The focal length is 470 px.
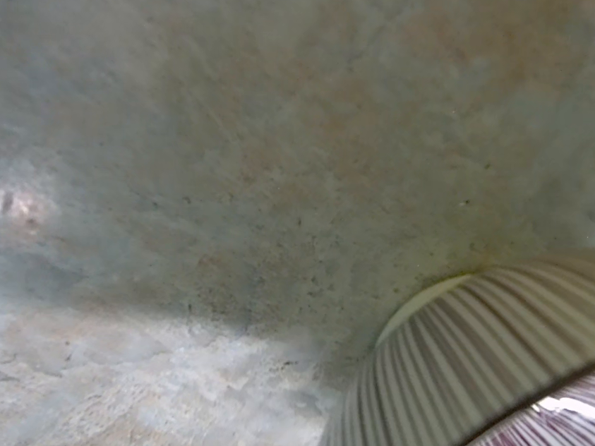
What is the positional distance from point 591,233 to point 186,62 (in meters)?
0.108

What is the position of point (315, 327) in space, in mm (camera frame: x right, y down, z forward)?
(4, 25, 120)

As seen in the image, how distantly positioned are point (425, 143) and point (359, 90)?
0.019m

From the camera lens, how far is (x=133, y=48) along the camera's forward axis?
0.085 metres

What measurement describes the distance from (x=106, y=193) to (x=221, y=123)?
0.027 meters

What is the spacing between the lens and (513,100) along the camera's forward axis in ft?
0.338

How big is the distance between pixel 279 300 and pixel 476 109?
2.36 inches

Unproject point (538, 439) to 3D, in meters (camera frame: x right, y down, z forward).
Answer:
(0.065, 0.055, 0.126)

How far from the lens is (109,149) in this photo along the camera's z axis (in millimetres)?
92

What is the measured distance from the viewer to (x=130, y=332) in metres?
0.110

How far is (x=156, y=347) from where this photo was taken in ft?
0.373

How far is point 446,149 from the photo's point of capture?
105 mm

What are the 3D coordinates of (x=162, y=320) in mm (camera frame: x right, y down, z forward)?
(-31, 21, 110)

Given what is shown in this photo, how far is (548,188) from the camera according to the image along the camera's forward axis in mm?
114

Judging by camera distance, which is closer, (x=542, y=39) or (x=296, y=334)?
(x=542, y=39)

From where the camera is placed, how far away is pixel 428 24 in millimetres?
93

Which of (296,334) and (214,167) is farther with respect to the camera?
(296,334)

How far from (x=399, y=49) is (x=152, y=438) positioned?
10.9 centimetres

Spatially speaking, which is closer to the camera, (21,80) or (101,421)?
(21,80)

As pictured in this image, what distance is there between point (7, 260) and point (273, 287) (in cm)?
5.6

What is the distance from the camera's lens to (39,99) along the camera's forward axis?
86mm
